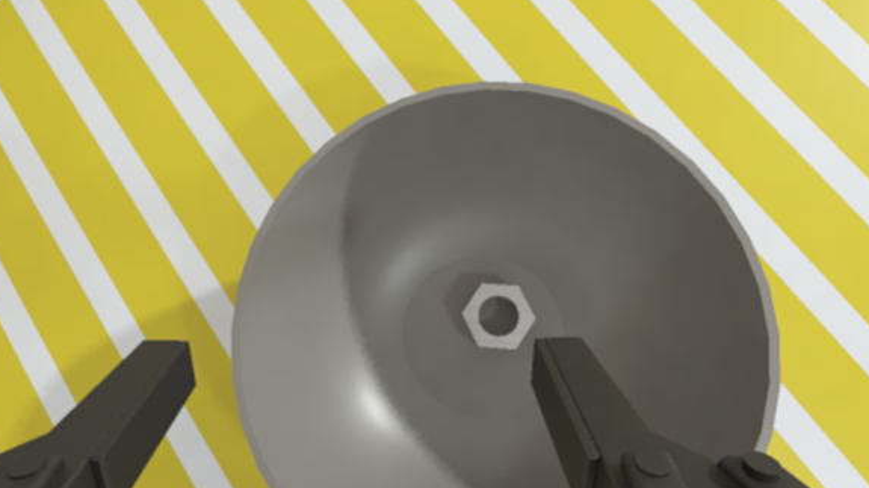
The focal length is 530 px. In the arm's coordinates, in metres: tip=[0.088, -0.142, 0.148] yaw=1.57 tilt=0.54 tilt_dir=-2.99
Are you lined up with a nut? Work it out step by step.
Nut: pixel (522, 313)
Going straight down, the gripper lands at: (410, 350)
Gap right in the image ≈ 0.047 m
Gap up in the image ≈ 0.015 m
Image right, in the arm's axes = (cos(yaw), sin(yaw)) = (cos(1.57), sin(1.57)) = (0.001, 1.000)
Image up, in the arm's axes = (-sin(yaw), cos(yaw)) = (-1.000, 0.001)
Move = gap right × image right + gap up × image up = 0.047 × (0.001, 1.000) + 0.015 × (-1.000, 0.001) = (-0.015, 0.047) m
Target = tip + move = (0.088, -0.142) + (-0.015, 0.047) = (0.073, -0.095) m
Length of the move = √((-0.015)² + 0.047²) = 0.049 m
Lined up (within 0.02 m)? 0.049 ≥ 0.02, so no
